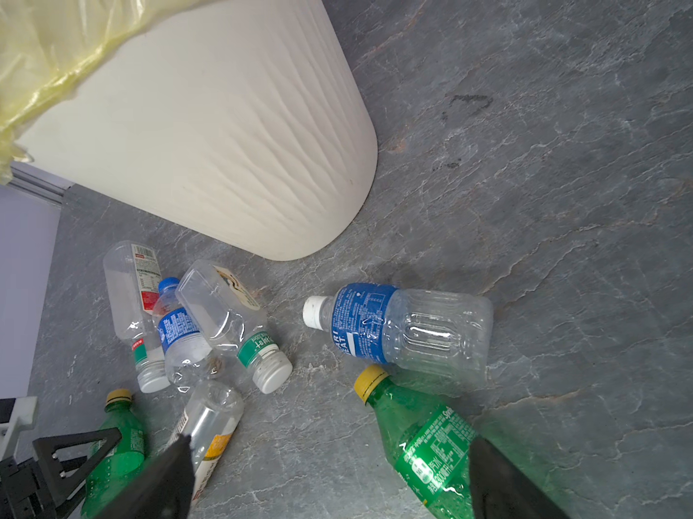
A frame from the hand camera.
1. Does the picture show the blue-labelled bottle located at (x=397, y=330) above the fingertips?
Yes.
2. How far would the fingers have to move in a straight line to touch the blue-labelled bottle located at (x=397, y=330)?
Roughly 16.2 centimetres.
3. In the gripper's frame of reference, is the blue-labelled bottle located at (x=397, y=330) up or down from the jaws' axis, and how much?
6.0 centimetres down.
